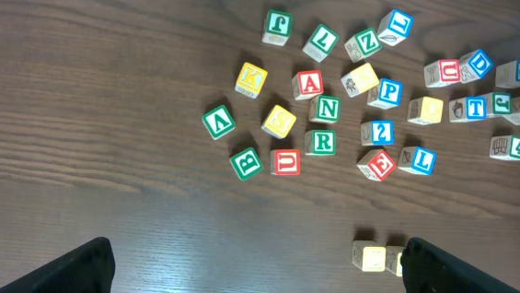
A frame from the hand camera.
1. With pixel x increasing to the right, is the wooden cube at (376, 164)'s x-coordinate minus the image centre's x negative or positive?
positive
2. Starting above the wooden block at (278, 19), does the gripper need to move left in the image to reach the wooden cube at (376, 164)?
no
3. With y pointing up, when moving the mouse from the wooden block at (278, 19) to the wooden cube at (376, 164), is the vertical offset positive or negative?
negative
